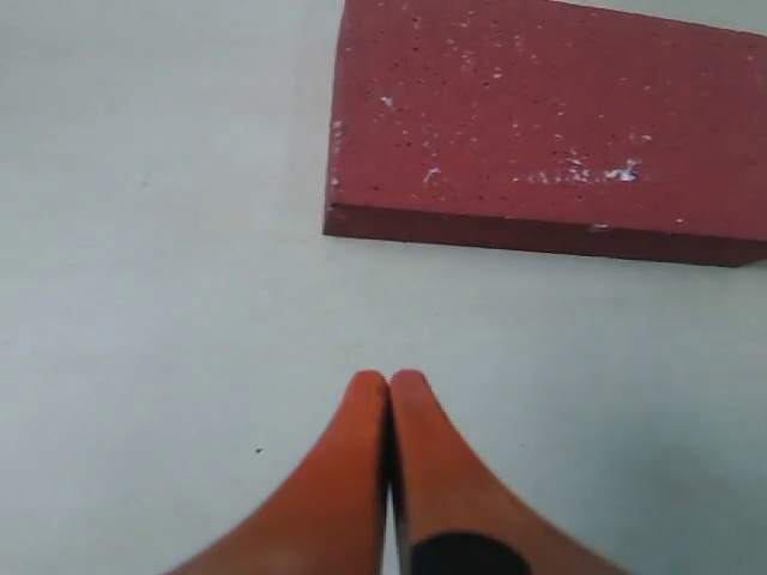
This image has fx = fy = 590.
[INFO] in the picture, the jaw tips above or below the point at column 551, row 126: below
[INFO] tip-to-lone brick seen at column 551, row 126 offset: right: 8.0 cm / up: 3.3 cm / forward: 18.8 cm
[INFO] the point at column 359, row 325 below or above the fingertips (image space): above
